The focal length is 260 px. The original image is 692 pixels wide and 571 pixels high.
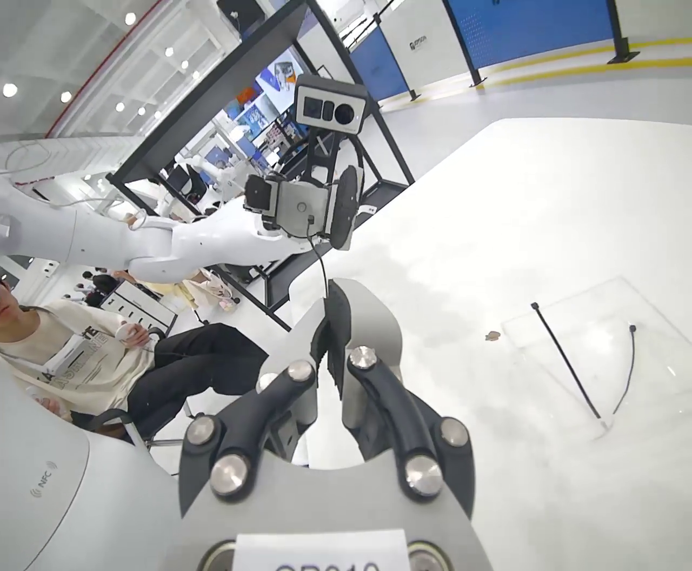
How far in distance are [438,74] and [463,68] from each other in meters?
0.258

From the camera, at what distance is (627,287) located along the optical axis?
205mm

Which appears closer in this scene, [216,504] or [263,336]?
[216,504]

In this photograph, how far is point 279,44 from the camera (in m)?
0.822

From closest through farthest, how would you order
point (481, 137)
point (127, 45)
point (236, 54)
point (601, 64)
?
point (481, 137), point (236, 54), point (601, 64), point (127, 45)

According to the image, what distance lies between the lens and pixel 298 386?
0.076 metres

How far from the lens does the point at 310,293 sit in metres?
0.510

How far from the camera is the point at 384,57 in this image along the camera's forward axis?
7.790 feet

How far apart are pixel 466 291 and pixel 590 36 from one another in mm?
1922

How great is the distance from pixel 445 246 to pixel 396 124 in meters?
2.704

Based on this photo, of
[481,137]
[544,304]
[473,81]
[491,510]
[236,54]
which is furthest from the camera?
[473,81]

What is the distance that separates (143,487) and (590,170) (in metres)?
0.697

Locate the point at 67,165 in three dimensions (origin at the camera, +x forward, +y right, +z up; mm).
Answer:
(3548, -3967, 1700)

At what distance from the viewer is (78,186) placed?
11.921 feet

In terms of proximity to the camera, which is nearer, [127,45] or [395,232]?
[395,232]

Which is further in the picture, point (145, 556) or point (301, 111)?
point (145, 556)

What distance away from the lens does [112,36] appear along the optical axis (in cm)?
311.4

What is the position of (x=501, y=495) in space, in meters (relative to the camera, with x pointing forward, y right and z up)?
(0.176, 0.114, -0.150)

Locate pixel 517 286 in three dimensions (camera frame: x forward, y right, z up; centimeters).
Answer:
(27.0, 18.5, -0.5)

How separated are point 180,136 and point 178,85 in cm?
488.6

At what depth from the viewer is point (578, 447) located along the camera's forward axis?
166 mm

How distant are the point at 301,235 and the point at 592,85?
1828 millimetres

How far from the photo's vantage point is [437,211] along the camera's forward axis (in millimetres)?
443
